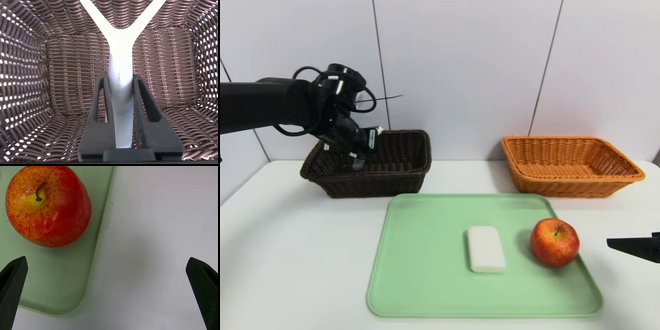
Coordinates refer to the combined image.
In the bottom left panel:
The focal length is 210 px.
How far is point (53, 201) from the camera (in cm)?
17.5
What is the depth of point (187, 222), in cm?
22.4
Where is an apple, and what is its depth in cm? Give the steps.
Position in the image: (48, 204)
Edges: (22, 168), (73, 241)
Size in pixels = √((73 - 22)² + (241 - 168)²) = 89 px
True size ≈ 8.0 cm
Distance = focal length · true size / size in pixels = 210 · 8.0 / 89 = 18.9 cm
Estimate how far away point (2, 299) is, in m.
0.085
